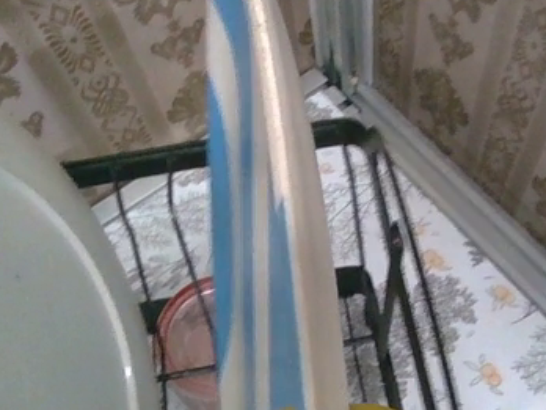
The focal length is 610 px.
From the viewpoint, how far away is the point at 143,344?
23.8 centimetres

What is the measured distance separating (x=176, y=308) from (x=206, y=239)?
0.672 feet

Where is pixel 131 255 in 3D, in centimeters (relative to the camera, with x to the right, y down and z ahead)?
(-11.6, 4.1, 51.4)

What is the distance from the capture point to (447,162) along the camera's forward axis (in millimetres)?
541

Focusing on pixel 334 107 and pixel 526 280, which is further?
pixel 334 107

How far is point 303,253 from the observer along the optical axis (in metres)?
0.067

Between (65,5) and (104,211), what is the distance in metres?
0.191

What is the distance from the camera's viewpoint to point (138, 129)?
1.754 ft

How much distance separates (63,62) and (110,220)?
14.5cm

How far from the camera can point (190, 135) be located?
22.74 inches

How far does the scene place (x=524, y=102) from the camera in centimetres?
42.3

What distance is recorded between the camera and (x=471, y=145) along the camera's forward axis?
521 mm

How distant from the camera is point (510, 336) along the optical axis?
436mm

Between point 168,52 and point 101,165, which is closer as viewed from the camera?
point 101,165

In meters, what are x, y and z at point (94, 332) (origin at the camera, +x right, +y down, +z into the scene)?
(-0.061, 0.043, 0.215)

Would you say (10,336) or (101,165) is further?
(101,165)

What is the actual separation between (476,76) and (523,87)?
4.9cm
